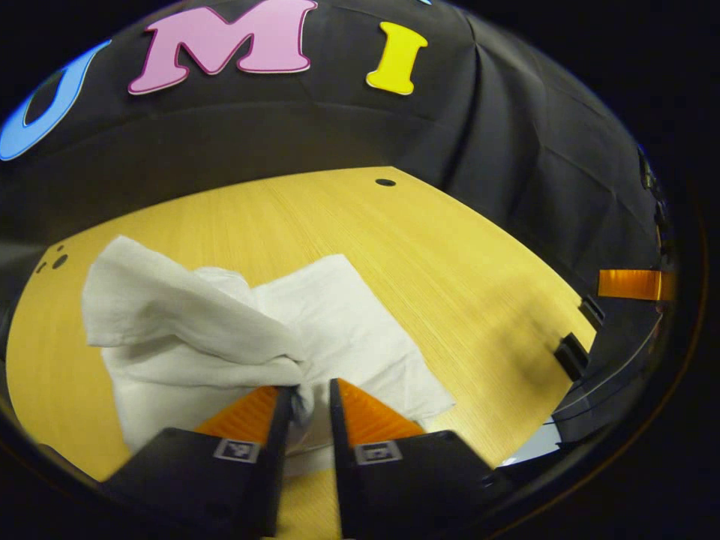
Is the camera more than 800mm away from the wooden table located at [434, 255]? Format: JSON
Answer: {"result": false}
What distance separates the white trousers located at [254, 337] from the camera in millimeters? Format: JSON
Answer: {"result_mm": 149}
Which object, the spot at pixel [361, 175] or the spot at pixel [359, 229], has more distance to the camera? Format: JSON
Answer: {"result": "spot at pixel [361, 175]"}
